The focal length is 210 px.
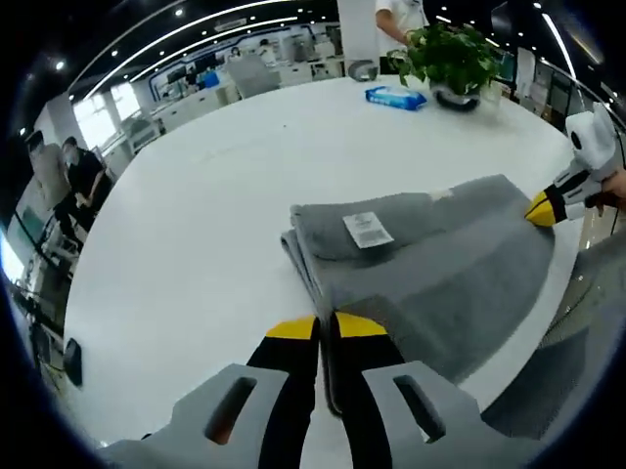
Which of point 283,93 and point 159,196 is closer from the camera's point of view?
point 159,196

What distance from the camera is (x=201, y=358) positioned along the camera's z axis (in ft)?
0.46

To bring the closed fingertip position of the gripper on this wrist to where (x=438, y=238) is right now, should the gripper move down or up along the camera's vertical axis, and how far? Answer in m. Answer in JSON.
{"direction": "up", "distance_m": 0.040}

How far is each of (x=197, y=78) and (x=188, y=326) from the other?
5.57m

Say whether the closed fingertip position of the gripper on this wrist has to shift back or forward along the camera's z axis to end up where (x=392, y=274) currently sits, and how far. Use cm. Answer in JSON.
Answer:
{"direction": "forward", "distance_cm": 2.4}

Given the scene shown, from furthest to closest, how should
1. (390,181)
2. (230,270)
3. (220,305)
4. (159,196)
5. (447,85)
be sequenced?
(447,85)
(159,196)
(390,181)
(230,270)
(220,305)

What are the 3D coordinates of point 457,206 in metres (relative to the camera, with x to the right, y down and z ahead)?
(0.157, -0.024, 0.201)

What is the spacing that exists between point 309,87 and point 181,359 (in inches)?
38.22

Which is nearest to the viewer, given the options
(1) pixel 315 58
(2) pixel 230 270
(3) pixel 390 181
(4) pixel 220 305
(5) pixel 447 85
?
(4) pixel 220 305

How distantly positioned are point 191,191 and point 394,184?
0.34 m

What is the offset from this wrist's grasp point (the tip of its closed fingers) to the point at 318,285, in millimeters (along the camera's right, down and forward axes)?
(1, -12, 10)

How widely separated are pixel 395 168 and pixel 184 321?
13.24 inches

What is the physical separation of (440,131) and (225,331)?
0.51 m

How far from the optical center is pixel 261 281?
19.2 cm

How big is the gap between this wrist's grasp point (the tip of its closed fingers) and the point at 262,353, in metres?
0.06

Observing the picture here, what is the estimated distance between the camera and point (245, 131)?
47.2 cm

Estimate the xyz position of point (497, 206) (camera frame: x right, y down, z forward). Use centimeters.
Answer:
(23.1, -2.7, 19.7)

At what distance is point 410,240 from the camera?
0.17 metres

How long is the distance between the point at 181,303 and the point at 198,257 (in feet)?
0.20

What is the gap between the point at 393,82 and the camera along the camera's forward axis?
2.494 ft

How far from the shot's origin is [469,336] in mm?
110

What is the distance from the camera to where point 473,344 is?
0.11 metres

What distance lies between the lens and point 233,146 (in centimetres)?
41.7

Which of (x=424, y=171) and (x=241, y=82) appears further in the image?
(x=241, y=82)

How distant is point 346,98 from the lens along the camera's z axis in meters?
0.57

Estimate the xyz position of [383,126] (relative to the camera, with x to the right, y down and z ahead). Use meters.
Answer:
(0.135, -0.216, 0.393)

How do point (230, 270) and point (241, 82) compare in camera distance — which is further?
point (241, 82)
